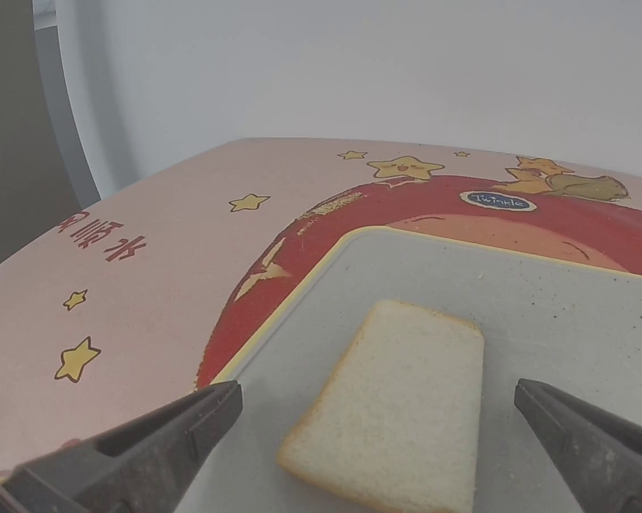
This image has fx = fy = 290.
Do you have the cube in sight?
No.

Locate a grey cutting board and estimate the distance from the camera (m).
(585, 338), 0.096 metres

